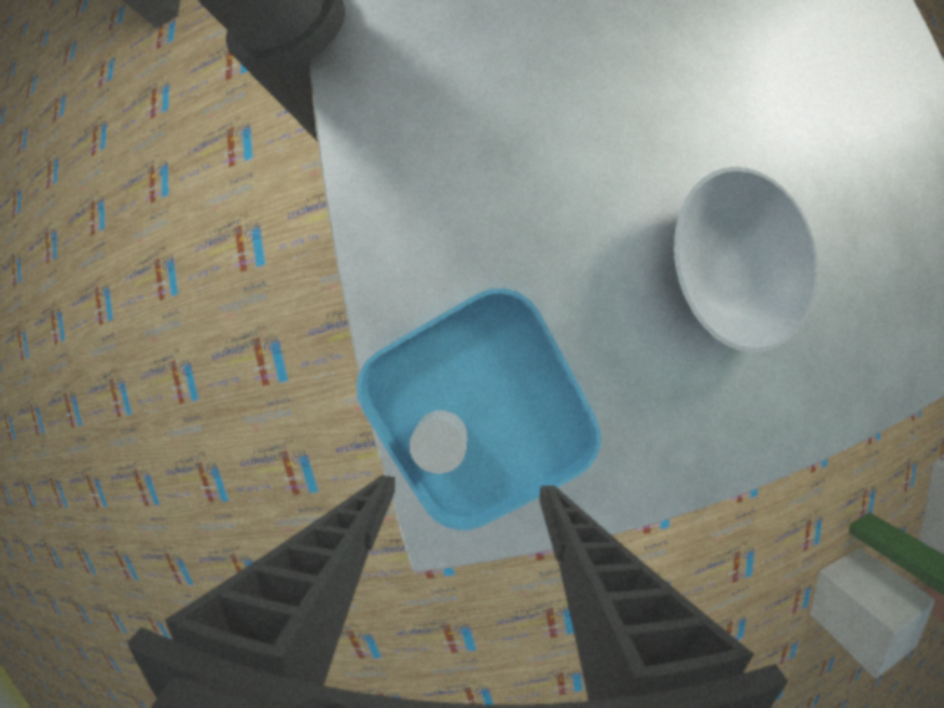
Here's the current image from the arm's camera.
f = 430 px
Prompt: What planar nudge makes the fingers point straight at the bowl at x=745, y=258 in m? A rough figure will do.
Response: The offset is 0.18 m to the right and 0.10 m up.

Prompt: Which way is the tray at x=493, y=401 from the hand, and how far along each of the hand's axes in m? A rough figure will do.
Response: Estimate: 0.01 m to the right, 0.00 m up and 0.11 m forward.

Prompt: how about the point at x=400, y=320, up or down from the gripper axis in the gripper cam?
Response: Go up to aim at the point at x=400, y=320.

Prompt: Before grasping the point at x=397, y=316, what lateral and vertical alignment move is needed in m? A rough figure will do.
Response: 0.04 m to the left and 0.05 m up.

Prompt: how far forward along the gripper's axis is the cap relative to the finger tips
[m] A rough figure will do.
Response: The cap: 0.08 m.

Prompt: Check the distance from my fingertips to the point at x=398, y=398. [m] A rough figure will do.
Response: 0.12 m.

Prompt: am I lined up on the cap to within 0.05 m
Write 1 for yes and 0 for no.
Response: 1

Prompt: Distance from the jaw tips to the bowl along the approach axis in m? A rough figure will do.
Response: 0.11 m.

